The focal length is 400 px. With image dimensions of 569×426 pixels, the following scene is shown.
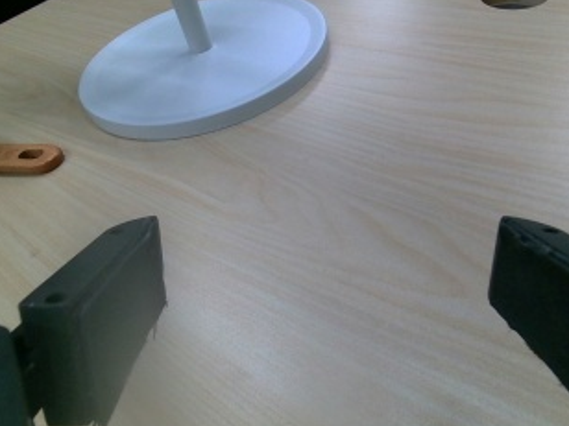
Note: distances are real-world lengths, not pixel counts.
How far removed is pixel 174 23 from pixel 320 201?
0.261 m

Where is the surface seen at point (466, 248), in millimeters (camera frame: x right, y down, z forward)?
(80, 15, 175)

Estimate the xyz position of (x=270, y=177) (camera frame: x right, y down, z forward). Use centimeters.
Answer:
(-0.8, -2.0, 22.6)

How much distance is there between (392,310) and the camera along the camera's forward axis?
0.163 metres

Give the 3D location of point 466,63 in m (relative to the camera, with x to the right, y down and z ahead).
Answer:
(0.121, -0.099, 0.263)

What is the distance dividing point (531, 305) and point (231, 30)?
318 mm

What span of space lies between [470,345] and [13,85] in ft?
1.376

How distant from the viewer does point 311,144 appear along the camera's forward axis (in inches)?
9.39

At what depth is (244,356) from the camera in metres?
0.162

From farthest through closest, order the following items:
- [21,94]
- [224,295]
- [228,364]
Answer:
[21,94] > [224,295] > [228,364]

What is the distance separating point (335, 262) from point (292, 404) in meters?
0.063

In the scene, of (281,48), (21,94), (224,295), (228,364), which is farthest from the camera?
(21,94)

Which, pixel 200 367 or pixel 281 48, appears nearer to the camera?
pixel 200 367

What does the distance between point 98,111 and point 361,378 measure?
0.253m

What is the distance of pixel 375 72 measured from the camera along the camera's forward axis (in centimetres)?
27.5

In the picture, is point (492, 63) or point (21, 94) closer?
point (492, 63)

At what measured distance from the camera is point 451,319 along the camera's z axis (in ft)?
0.511

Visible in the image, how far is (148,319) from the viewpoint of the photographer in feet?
0.286

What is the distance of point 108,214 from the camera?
0.759ft

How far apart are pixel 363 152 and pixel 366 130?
0.020 meters

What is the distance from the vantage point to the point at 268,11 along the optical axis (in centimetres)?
34.6

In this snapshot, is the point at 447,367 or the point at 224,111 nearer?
the point at 447,367

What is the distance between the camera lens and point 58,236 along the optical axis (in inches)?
8.94
